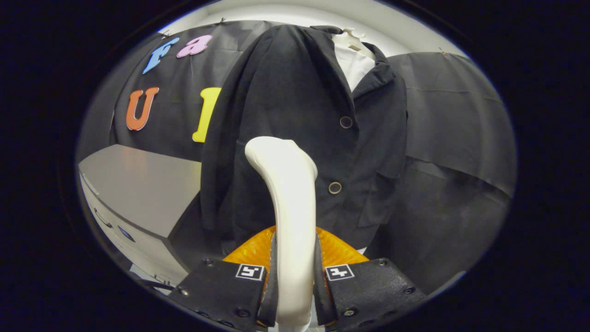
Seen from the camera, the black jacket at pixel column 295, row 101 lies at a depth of 20 centimetres.
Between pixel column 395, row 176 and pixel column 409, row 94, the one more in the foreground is pixel column 395, row 176.
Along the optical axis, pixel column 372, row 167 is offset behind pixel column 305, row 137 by 4 centimetres.
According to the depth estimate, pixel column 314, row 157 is 23 centimetres from the camera.
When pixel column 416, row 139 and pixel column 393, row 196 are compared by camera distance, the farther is pixel column 416, row 139.
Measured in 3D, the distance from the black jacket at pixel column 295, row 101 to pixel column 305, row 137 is 7 centimetres.
